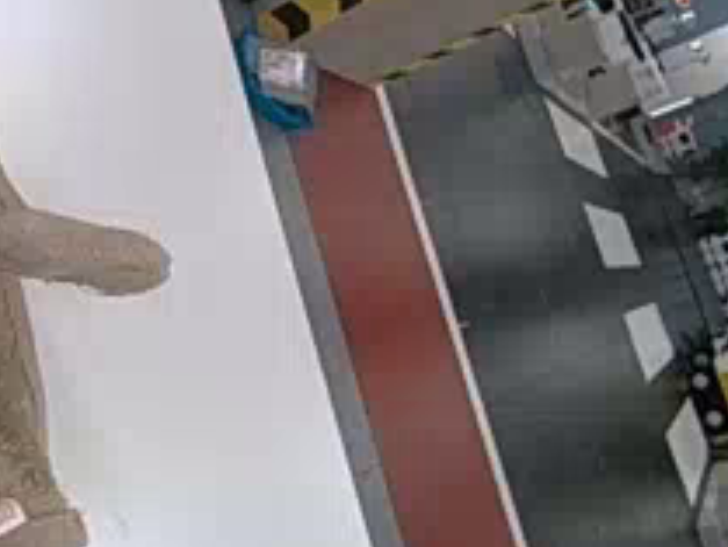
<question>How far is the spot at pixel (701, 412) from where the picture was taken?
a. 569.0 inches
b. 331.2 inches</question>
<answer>b</answer>
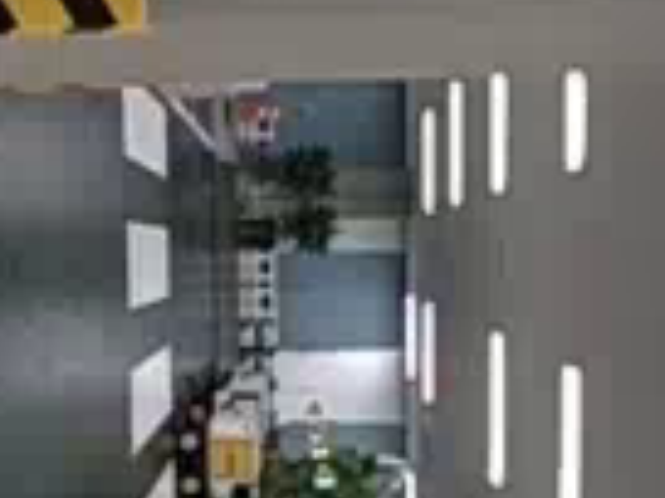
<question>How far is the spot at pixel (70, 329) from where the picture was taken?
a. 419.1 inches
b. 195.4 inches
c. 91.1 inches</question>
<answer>b</answer>
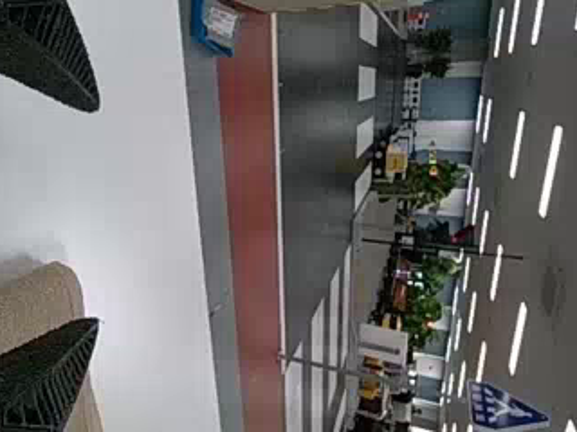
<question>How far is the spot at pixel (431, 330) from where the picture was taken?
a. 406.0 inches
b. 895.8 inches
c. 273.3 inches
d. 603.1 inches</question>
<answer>a</answer>
